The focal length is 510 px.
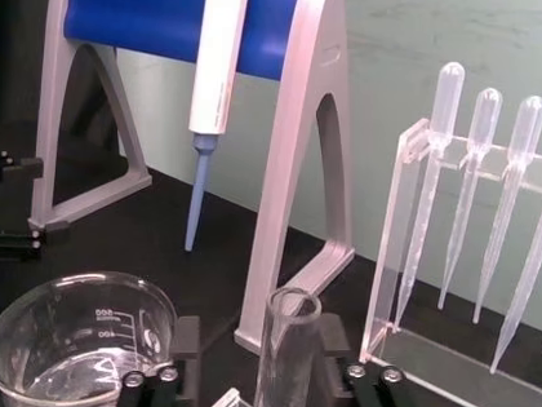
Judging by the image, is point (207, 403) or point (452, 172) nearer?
point (207, 403)

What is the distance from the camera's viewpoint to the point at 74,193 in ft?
2.047

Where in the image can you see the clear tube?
(285, 366)

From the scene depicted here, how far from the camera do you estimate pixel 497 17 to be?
25.39 inches

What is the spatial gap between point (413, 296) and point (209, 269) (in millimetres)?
193

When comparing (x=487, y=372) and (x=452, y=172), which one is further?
(x=452, y=172)

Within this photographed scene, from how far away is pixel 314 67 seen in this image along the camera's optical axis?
1.126ft

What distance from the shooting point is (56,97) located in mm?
491

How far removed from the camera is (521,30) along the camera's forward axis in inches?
25.04

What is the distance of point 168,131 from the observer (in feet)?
3.499

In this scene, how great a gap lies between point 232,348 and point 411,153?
21.7cm

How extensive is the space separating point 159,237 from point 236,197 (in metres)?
0.492

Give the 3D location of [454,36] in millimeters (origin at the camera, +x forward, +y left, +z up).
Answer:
(680, -240, 220)

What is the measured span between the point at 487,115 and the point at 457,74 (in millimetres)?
30

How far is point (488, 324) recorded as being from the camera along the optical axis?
1.501 feet

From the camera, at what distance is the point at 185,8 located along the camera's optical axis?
39.6 centimetres

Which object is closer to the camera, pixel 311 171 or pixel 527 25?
pixel 527 25

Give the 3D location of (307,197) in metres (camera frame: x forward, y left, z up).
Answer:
(0.932, -0.064, 0.013)
